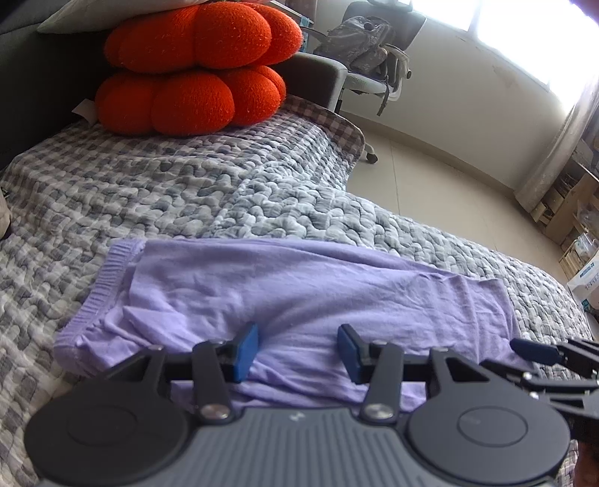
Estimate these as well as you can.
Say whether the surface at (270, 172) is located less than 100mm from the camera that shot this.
No
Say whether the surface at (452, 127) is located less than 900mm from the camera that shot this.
No
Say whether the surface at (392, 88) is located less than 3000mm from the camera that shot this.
Yes
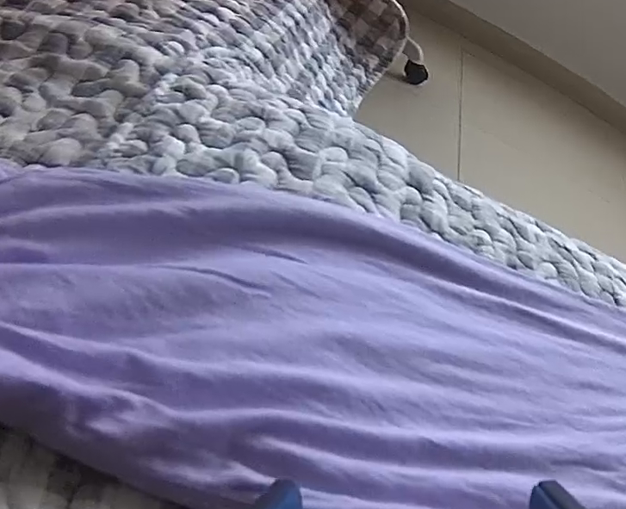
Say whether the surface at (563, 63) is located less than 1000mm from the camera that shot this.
No
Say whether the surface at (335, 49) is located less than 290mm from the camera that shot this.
No
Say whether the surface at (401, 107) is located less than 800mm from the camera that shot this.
No
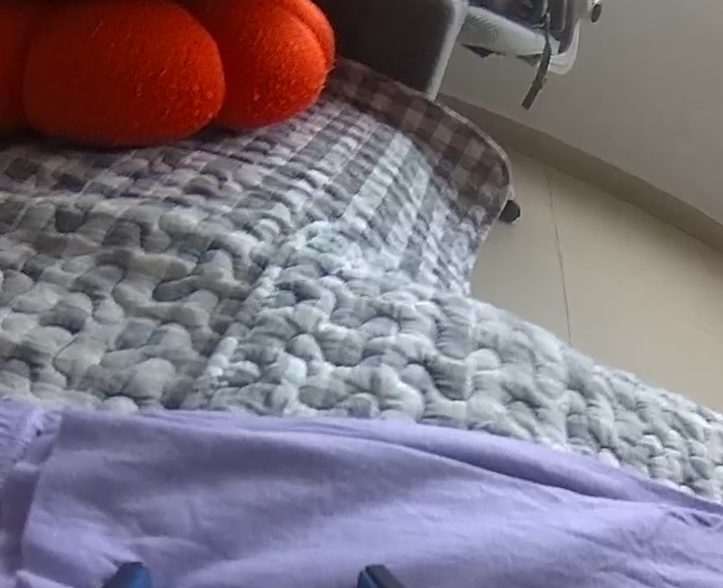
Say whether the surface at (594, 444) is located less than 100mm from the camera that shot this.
No
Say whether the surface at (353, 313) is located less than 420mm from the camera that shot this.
Yes
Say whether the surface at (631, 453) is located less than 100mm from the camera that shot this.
No
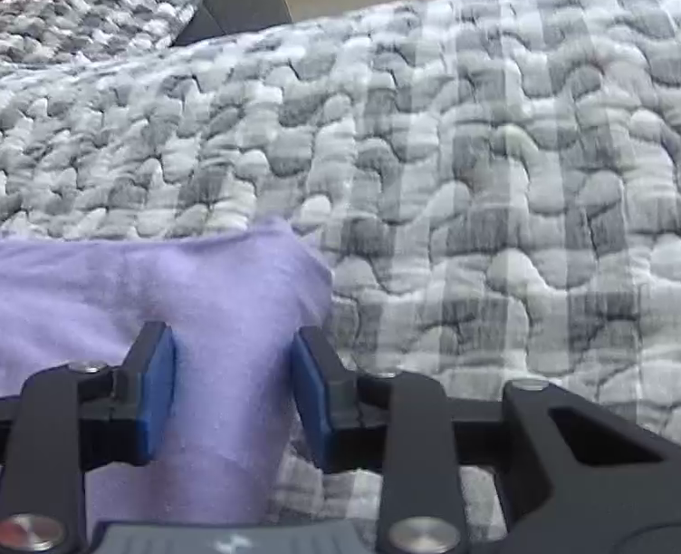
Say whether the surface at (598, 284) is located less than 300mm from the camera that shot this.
Yes
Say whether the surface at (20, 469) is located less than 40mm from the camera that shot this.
No
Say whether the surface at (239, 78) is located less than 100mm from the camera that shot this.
No
